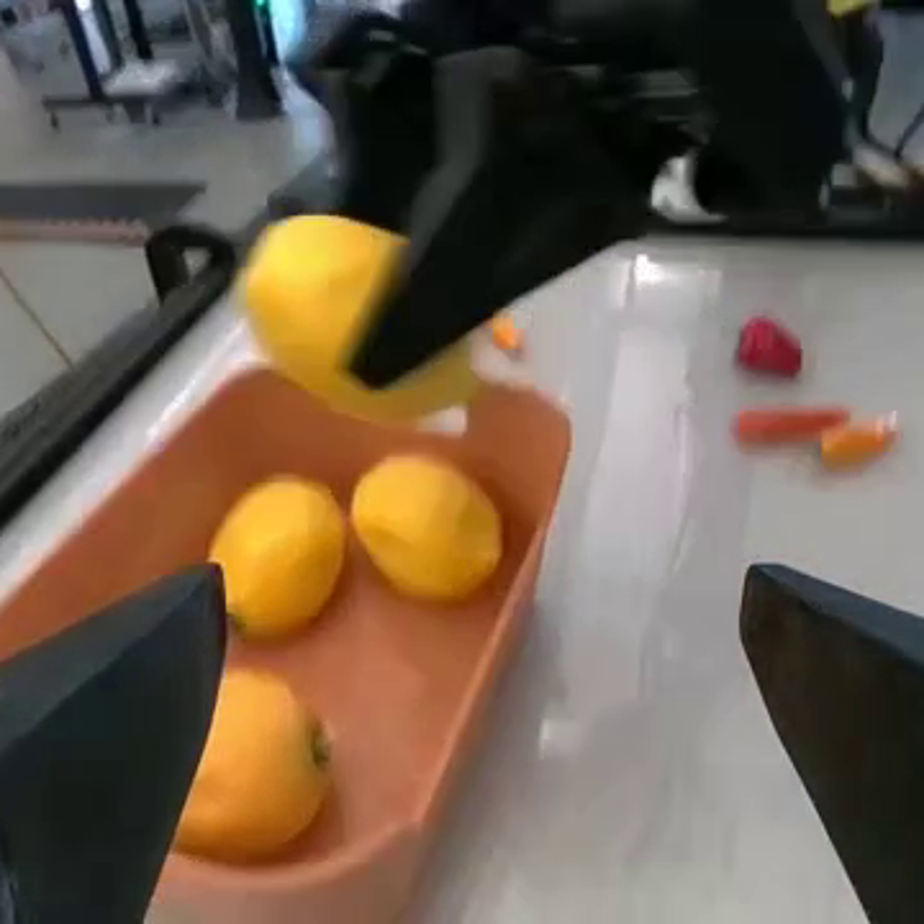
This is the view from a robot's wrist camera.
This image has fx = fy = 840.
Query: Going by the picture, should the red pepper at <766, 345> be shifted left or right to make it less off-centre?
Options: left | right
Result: left
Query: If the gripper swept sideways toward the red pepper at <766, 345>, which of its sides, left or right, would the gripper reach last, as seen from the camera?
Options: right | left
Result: right
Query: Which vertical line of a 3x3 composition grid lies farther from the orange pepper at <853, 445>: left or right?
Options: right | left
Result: left
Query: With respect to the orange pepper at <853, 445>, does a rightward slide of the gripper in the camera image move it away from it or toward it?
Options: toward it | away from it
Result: toward it
